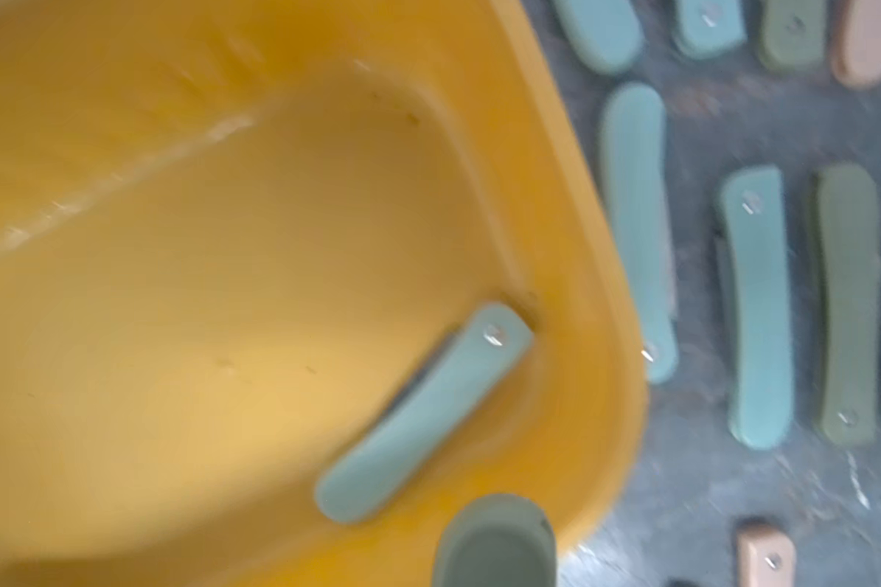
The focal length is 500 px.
3D dist the teal knife near (423, 416) to the yellow storage box near (10, 113)	145 millimeters.
the teal knife width across	24 millimeters.
the teal knife overall length	99 millimeters.
